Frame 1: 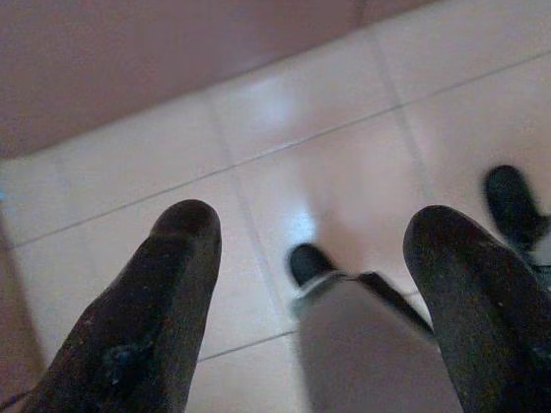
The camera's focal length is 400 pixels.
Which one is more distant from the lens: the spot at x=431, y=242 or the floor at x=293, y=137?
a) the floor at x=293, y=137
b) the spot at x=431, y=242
a

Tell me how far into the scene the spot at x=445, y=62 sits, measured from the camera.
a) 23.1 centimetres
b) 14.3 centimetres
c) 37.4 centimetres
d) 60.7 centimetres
d

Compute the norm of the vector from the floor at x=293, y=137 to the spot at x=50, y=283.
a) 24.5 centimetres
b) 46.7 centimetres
b

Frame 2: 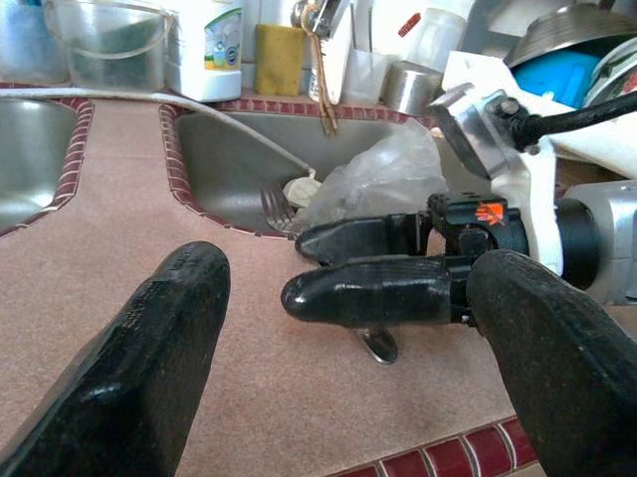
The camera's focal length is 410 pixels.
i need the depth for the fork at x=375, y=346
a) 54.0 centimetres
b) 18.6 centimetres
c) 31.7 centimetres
b

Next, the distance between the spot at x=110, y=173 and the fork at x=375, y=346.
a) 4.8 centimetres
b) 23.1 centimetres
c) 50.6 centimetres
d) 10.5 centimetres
b

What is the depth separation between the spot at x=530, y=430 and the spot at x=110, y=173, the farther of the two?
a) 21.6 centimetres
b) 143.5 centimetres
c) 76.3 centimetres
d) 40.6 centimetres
a

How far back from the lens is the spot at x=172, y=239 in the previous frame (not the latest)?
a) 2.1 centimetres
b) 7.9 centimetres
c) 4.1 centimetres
b

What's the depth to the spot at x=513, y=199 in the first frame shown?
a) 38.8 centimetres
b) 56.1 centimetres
b

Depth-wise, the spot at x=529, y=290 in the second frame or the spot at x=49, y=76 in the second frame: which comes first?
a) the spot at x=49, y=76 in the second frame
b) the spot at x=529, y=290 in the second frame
b

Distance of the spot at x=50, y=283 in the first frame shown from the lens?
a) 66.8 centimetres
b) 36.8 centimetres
a

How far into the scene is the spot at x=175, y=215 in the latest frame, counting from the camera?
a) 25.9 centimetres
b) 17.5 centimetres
a

